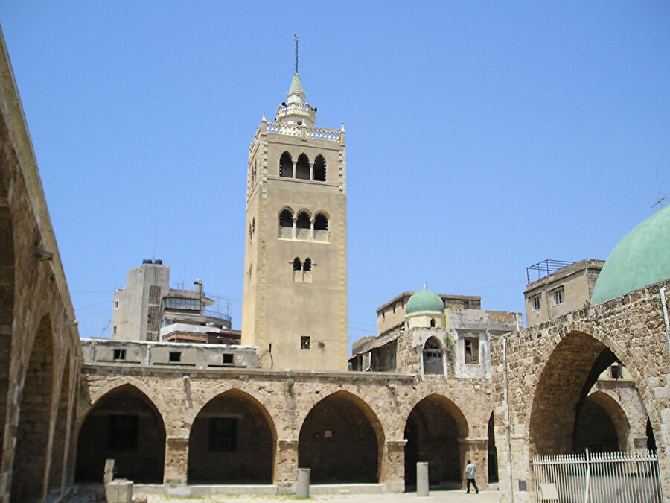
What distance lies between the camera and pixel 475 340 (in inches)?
1146

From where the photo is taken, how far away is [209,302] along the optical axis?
45.2 metres

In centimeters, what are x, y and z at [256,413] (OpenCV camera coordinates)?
(-282, 584, 2536)

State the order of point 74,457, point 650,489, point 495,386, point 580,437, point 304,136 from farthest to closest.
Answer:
point 304,136 > point 580,437 > point 74,457 > point 495,386 > point 650,489

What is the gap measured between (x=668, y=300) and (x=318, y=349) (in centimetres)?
2063

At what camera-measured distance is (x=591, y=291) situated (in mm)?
31609

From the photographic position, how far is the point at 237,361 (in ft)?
89.7

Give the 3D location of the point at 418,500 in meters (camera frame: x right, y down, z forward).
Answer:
(2.40, 7.13, 20.22)

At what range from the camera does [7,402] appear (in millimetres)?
8234

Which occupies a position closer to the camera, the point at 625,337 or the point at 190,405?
the point at 625,337

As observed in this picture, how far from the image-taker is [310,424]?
85.8 ft

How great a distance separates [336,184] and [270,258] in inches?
191

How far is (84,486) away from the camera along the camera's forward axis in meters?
21.0

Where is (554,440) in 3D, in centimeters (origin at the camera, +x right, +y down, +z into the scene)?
(421, 362, 1351)

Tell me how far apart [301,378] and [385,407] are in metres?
3.04

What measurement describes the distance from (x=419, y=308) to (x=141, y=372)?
14.3 m

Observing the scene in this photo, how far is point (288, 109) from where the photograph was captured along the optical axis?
34.9 metres

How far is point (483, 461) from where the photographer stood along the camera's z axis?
2422 centimetres

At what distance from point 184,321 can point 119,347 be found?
14.1m

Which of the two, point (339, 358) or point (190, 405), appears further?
point (339, 358)

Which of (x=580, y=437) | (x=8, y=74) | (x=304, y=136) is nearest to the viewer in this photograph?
(x=8, y=74)

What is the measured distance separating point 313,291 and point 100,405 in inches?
404

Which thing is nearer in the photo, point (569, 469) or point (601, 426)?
point (569, 469)
